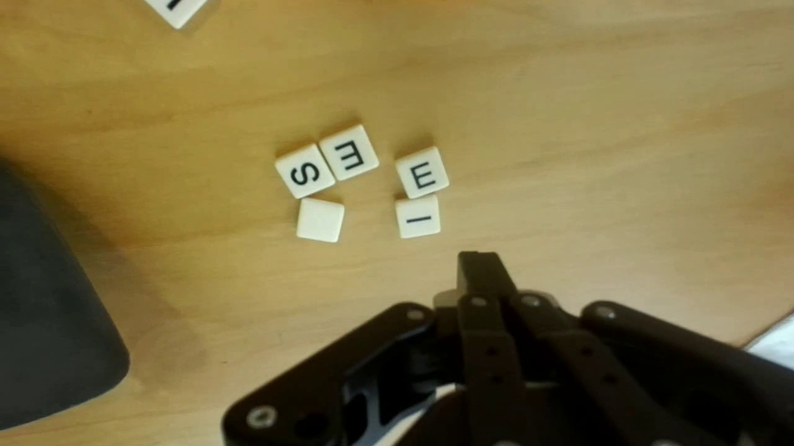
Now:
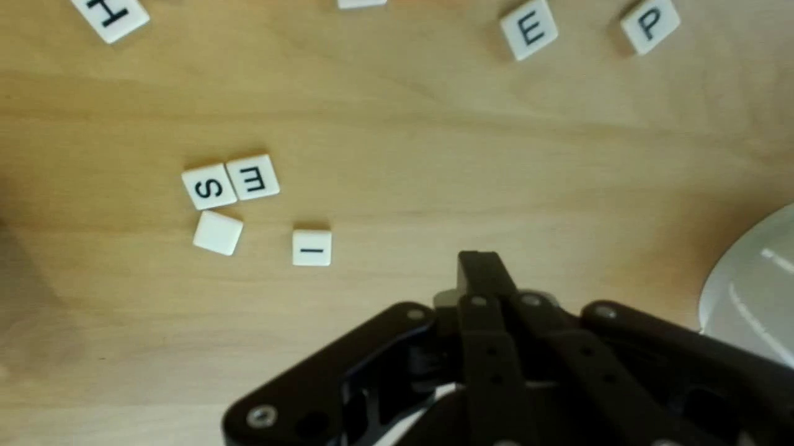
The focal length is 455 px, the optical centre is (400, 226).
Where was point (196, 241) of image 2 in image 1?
[299, 233]
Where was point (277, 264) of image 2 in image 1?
[385, 242]
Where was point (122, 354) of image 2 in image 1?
[243, 355]
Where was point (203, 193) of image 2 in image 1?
[300, 180]
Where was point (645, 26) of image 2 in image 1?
out of view
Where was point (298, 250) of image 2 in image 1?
[404, 222]
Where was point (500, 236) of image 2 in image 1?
[628, 174]
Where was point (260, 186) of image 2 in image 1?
[358, 161]
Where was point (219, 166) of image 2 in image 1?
[312, 147]
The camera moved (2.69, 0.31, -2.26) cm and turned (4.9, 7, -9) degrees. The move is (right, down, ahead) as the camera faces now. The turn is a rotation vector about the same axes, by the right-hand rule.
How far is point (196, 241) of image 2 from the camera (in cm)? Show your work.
Match in image 1: (299, 233)
Lens distortion: small
Corrected for the turn = (299, 233) rotated by (-4.9, -7, 9) degrees = (235, 252)
Disparity in x = 235 - 196 = 39 px
Pixels from centre = 235 - 400 = -165 px
Depth = (focal length * move right - pixels from centre * move ahead) / disparity = (455 * 2.69 - (-165) * (-2.26)) / 39 = (1223.95 - 372.9) / 39 = 851.05 / 39 = 21.8 cm
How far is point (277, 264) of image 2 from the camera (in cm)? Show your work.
Match in image 1: (385, 242)
Lens distortion: small
Corrected for the turn = (385, 242) rotated by (-4.9, -7, 9) degrees = (323, 274)
Disparity in x = 323 - 277 = 46 px
Pixels from centre = 323 - 400 = -77 px
Depth = (focal length * move right - pixels from centre * move ahead) / disparity = (455 * 2.69 - (-77) * (-2.26)) / 46 = (1223.95 - 174.02) / 46 = 1049.93 / 46 = 22.8 cm
